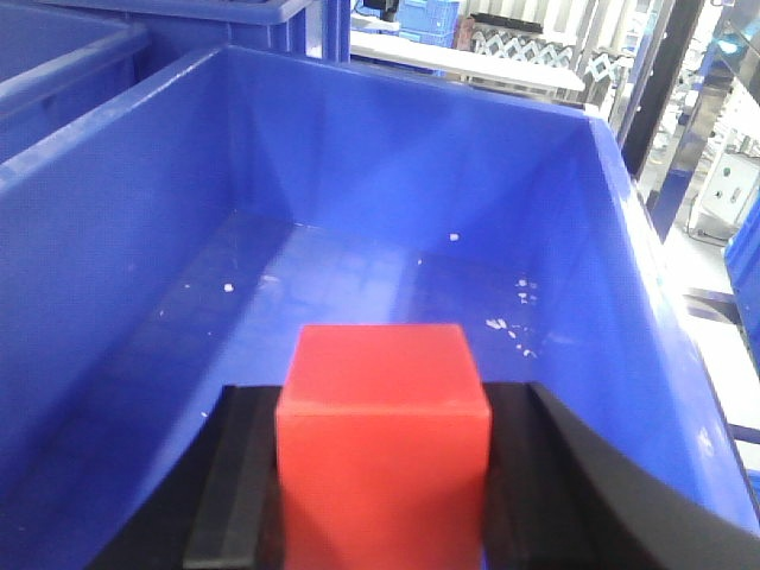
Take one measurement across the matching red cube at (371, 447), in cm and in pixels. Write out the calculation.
Physical size: about 3.3 cm
Endpoints: (277, 447), (488, 447)
Size in pixels = 488 - 277 = 211 px
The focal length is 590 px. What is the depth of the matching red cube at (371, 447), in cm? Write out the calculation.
Depth = focal length * physical size / size in pixels = 590 * 3.3 / 211 = 9.2 cm
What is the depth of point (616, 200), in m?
0.382
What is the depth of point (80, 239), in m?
0.364
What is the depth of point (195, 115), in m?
0.488
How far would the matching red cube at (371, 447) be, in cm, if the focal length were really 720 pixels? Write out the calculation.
Depth = focal length * physical size / size in pixels = 720 * 3.3 / 211 = 11.3 cm
